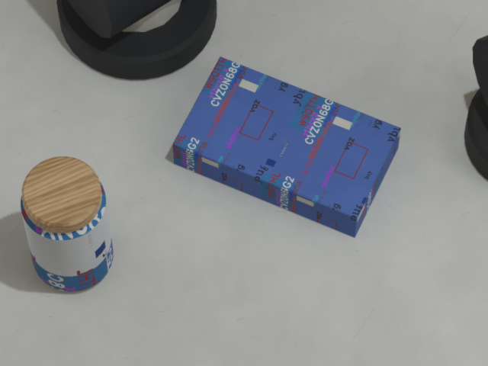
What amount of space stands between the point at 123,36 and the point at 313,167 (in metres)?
0.205

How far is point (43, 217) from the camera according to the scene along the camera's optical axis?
1543 millimetres

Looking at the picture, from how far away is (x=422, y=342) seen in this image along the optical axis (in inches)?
64.03

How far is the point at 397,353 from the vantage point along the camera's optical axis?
1.622 meters

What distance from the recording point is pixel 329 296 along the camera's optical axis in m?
1.646

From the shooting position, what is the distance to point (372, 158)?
5.455 ft

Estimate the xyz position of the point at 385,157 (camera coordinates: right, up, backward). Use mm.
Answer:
(117, 21, -1663)

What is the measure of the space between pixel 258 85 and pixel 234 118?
3.8 cm

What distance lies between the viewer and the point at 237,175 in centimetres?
166.7

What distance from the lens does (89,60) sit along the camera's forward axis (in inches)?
68.19

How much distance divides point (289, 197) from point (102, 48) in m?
0.210

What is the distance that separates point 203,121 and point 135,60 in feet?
0.280

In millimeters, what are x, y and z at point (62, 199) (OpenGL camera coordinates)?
(-140, -13, -1550)

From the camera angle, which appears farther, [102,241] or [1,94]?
[1,94]

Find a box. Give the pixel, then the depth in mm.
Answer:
(287, 146), 1668 mm

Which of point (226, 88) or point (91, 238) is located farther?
point (226, 88)

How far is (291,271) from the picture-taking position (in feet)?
5.434
